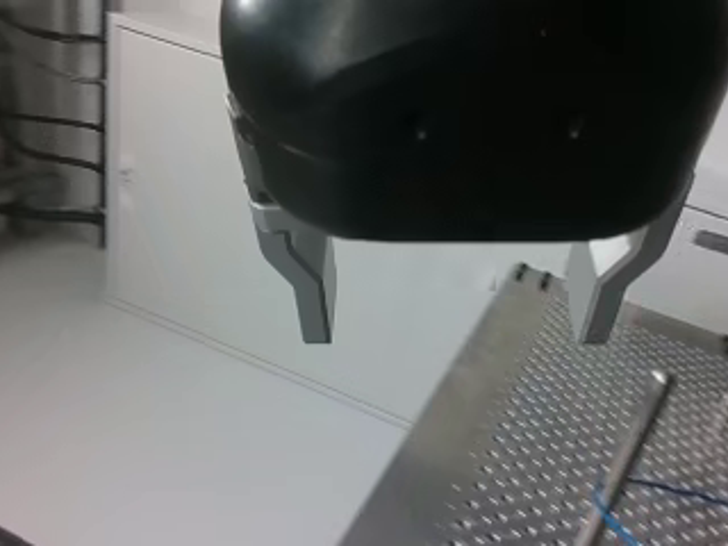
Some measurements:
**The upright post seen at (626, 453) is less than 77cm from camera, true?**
yes

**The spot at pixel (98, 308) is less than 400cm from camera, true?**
yes

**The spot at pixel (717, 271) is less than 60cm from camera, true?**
no

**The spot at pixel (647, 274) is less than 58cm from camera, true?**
no

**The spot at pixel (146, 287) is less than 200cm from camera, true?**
yes

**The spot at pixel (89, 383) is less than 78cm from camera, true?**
no

